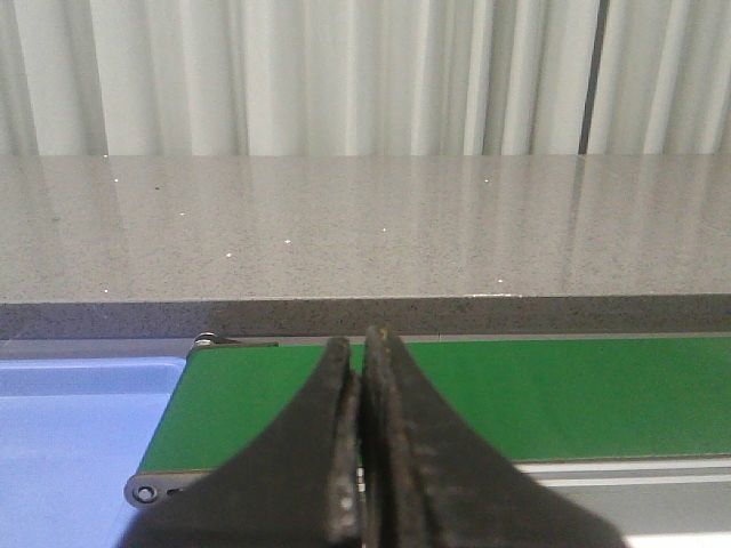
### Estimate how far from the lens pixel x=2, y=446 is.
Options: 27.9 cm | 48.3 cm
48.3 cm

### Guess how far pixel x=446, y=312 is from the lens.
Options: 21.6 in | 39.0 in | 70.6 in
21.6 in

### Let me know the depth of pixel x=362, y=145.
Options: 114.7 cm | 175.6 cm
114.7 cm

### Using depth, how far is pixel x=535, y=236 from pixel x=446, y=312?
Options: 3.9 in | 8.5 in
8.5 in

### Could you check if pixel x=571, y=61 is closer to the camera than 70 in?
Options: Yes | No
Yes

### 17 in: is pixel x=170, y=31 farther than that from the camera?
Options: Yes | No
Yes

